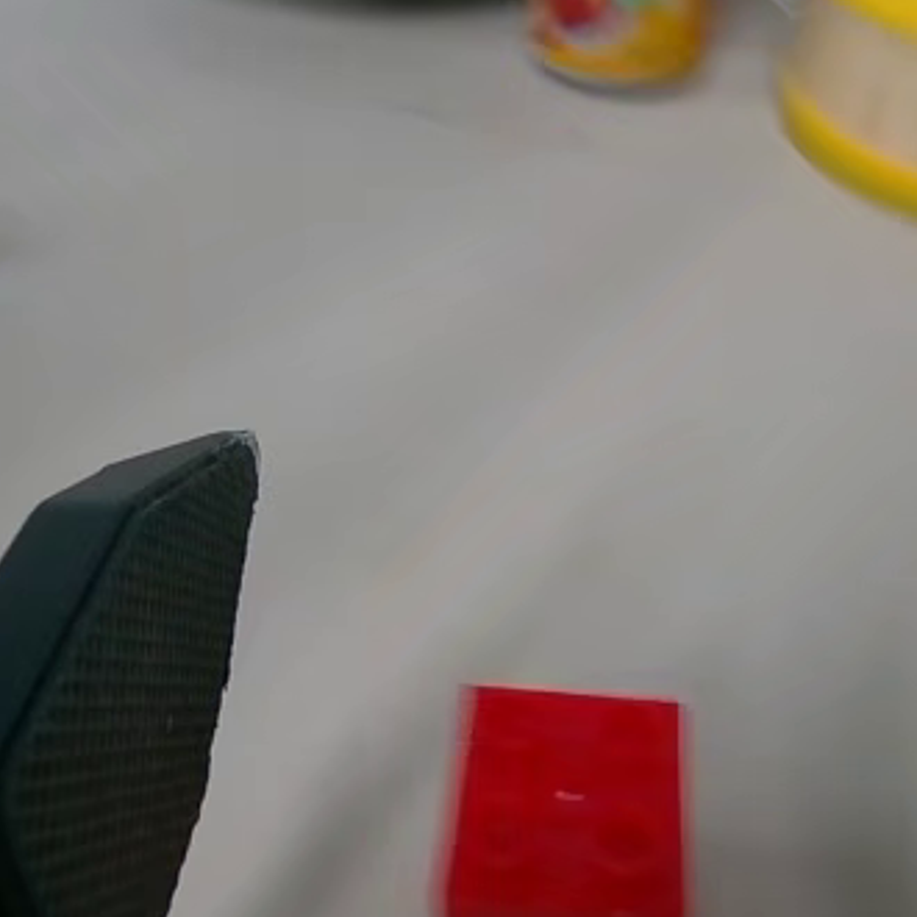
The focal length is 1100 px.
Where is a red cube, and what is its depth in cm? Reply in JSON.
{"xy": [565, 857], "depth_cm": 11.9}
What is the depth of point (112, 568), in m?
0.070
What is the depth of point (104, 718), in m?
0.068
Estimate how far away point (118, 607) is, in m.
0.070
